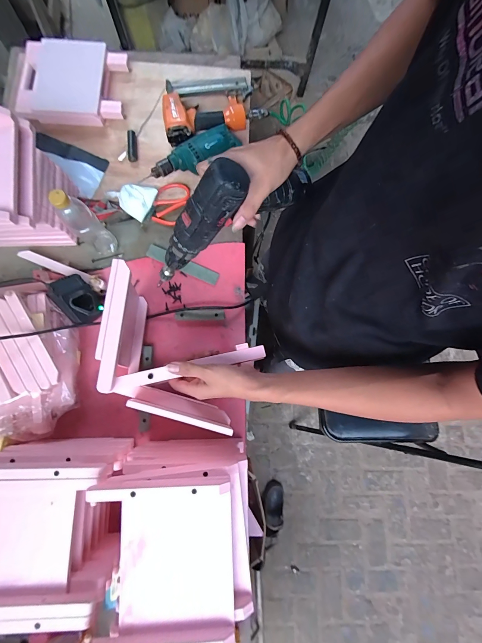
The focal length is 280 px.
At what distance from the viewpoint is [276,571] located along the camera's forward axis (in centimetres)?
114.5

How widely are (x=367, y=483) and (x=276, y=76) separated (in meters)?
1.98

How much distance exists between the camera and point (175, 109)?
641 millimetres

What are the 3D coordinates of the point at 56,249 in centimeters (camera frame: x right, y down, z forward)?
(-42.3, -16.4, 63.6)

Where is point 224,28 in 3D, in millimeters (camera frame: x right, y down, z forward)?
(-79, -1352, 1287)

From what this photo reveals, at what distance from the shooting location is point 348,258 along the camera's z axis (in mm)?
323

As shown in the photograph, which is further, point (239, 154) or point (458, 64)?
point (239, 154)

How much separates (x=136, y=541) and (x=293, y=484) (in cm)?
100.9

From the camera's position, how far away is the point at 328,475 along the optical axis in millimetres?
1231

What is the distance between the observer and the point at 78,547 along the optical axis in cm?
43.6

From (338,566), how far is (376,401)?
4.136 feet

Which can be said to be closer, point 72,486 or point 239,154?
point 239,154

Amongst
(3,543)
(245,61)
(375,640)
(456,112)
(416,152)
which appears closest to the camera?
(456,112)

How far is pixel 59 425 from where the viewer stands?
1.806 feet

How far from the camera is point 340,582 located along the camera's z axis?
114.6 cm

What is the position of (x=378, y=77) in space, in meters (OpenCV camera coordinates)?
(0.156, -0.277, 0.316)

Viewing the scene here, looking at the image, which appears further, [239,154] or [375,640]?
[375,640]

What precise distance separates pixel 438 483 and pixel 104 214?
165.0cm

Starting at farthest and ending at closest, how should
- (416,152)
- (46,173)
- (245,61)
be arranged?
(245,61)
(46,173)
(416,152)

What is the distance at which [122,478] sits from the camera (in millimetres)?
420

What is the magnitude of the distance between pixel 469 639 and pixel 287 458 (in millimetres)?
960

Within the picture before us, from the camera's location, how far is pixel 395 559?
115.5cm

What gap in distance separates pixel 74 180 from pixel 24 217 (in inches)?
8.77
